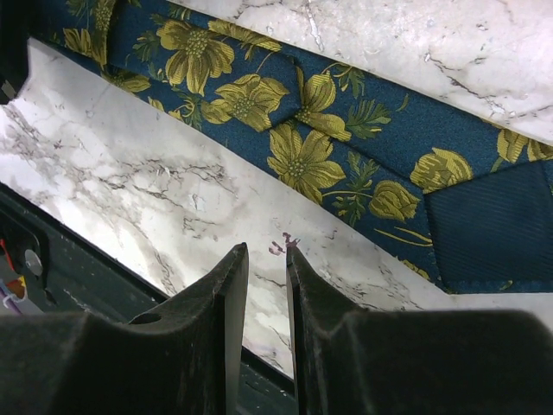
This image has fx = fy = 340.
Prompt: What's the depth of the surface at <485, 205> in this frame?
Response: 13.3cm

Prompt: What is the direct line distance between the surface at <308, 296> and the surface at <135, 106>?
Response: 18.9cm

Prompt: How far away does the surface at <316, 400> sit from the point where this was shot?
Response: 6.3cm

Prompt: What distance is the surface at <135, 106> from the camera at?
Response: 22.0cm

Prompt: How far does the camera sit from the surface at <186, 231>?
Response: 23.0cm

Prompt: Between the surface at <95, 143> and the surface at <435, 245>, how far is it?
Response: 24.1cm

Prompt: Is the camera closer to the surface at <435, 245> than to the surface at <95, 143>?
Response: yes

Prompt: How much distance separates the camera from the surface at <308, 296>?
Response: 8.8cm

